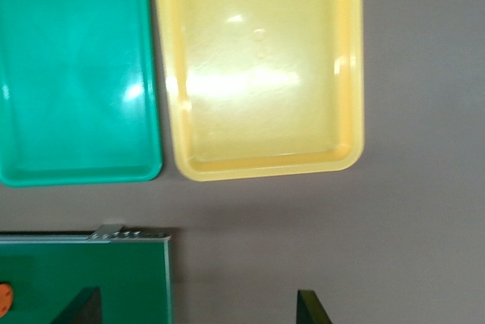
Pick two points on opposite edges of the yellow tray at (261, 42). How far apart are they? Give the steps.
Physical size ≈ 26.7 cm
Edges: (165, 73), (362, 70)
Size in pixels = sqrt((362 - 165)^2 + (73 - 70)^2) = 197 px
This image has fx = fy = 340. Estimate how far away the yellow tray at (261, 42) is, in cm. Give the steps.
Distance from the camera = focal length * physical size / size in pixels = 340 * 26.7 / 197 = 46.1 cm
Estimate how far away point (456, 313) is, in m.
0.537
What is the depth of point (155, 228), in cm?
52.5
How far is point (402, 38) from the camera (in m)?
0.463
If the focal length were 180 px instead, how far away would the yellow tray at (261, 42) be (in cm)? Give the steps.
Distance from the camera = focal length * physical size / size in pixels = 180 * 26.7 / 197 = 24.4 cm
